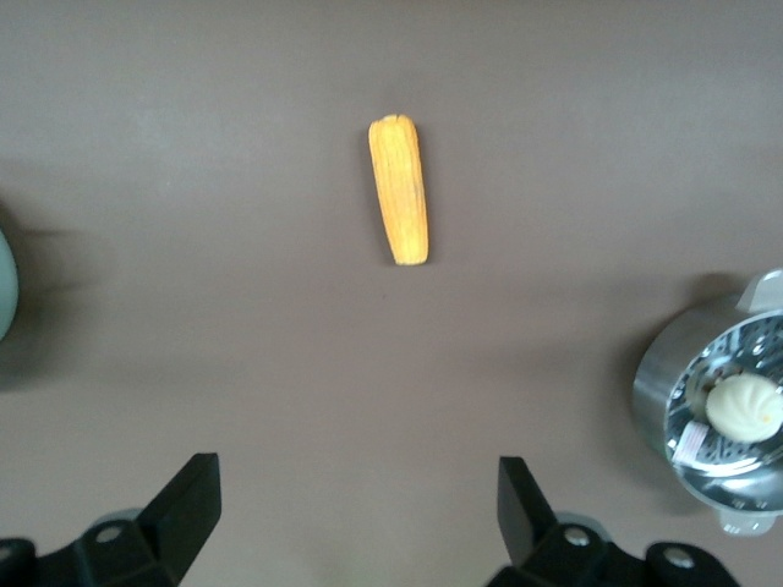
- shift to point the gripper at the corn seen at (393, 133) (cm; positive means left and down): (-1, -18)
- TCP advance needed to reach the corn seen at (393, 133) (cm): 33
